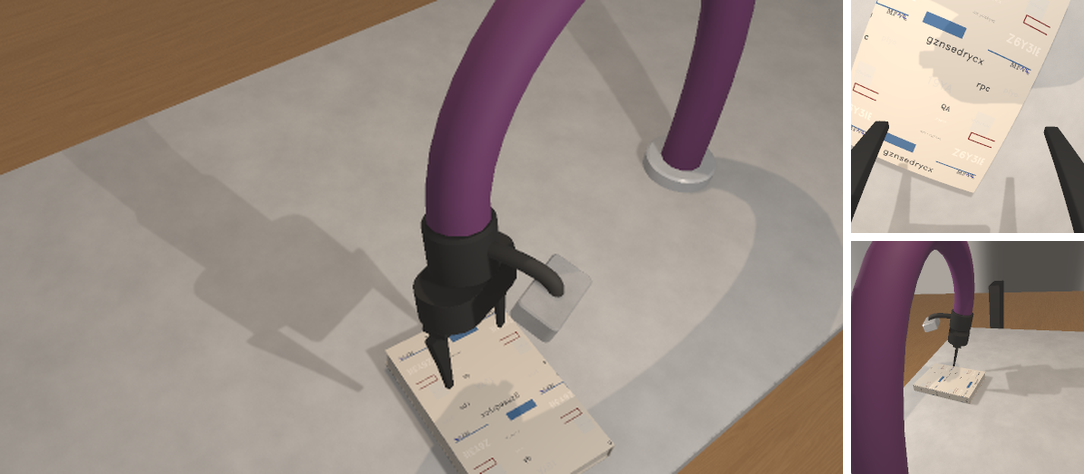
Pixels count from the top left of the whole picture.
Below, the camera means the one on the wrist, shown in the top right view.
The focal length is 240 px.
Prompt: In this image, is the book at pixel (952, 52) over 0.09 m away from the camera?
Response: Yes

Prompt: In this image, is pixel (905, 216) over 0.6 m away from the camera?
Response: No

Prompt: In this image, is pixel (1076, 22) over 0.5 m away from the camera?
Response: No

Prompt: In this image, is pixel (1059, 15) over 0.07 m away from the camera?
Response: Yes

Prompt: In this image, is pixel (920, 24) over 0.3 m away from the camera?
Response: No

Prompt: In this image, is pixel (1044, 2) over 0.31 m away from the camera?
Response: No

